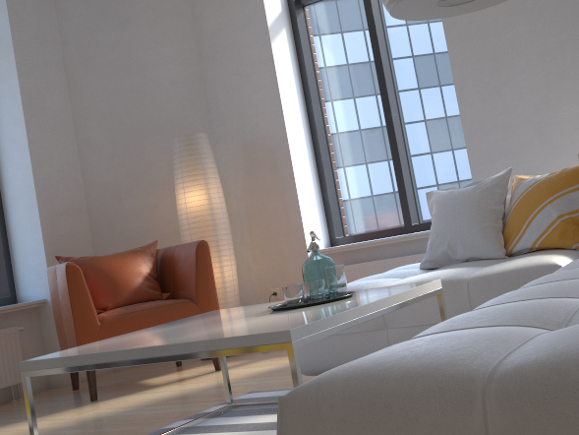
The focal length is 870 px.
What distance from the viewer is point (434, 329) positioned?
204cm

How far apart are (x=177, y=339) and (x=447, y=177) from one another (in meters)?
3.72

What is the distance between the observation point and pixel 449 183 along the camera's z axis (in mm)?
6095

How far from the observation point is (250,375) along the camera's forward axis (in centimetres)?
488

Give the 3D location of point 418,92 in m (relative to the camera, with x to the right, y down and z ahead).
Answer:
(0.92, -0.90, 6.18)

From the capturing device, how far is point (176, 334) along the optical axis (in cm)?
295

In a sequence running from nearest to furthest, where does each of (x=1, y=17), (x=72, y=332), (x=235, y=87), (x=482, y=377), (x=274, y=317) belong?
(x=482, y=377) < (x=274, y=317) < (x=72, y=332) < (x=1, y=17) < (x=235, y=87)

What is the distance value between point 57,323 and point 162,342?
9.63 feet

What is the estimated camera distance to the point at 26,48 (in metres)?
6.09

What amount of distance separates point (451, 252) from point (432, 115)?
2015 millimetres

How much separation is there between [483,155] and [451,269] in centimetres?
171

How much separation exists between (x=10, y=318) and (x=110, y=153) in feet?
4.53

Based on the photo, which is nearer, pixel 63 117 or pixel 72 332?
pixel 72 332

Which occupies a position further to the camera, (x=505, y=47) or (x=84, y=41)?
(x=84, y=41)

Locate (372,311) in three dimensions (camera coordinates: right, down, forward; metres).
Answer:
(0.27, 0.30, 2.81)

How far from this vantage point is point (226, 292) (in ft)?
19.7

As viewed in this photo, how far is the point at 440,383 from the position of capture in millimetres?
1463

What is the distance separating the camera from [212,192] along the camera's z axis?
604 centimetres

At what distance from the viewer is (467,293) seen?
3.66 metres

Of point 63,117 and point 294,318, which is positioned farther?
point 63,117

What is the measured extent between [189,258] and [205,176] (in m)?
0.86

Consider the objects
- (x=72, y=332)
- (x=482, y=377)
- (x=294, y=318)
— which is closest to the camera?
(x=482, y=377)

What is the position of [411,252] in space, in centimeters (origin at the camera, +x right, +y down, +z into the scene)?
(83, 24, 595)
